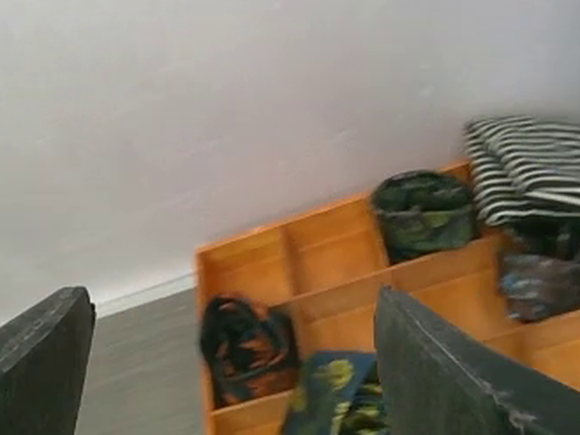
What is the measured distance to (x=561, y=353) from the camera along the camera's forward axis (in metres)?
0.513

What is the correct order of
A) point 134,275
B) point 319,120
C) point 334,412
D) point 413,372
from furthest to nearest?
1. point 134,275
2. point 319,120
3. point 334,412
4. point 413,372

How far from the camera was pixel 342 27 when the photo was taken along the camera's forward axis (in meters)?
0.529

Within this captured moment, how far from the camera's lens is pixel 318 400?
1.674 ft

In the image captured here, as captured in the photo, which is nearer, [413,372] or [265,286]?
[413,372]

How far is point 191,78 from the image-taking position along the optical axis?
1.778 ft

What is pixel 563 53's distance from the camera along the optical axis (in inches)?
22.92

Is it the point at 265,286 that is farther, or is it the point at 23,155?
the point at 265,286

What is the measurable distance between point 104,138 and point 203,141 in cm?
8.3

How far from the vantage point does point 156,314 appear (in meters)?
0.696

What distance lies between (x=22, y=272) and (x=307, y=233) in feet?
0.954

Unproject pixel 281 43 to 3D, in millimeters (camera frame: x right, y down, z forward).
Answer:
(-7, -133, 529)

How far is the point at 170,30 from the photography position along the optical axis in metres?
0.506

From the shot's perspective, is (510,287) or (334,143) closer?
(510,287)

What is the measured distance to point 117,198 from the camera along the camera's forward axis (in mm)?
626

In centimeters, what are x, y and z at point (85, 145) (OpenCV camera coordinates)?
(-17.3, -6.1, 57.5)

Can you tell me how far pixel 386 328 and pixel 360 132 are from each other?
1.587ft

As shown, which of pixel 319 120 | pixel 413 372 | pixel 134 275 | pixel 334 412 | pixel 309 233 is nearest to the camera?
pixel 413 372

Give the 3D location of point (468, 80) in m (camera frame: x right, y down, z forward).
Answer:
(0.147, -0.114, 0.587)

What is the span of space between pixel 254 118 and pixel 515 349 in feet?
0.901

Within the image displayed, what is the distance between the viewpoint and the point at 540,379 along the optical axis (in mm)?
96

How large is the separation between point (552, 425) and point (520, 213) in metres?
0.467

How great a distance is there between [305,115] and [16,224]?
28.8 cm
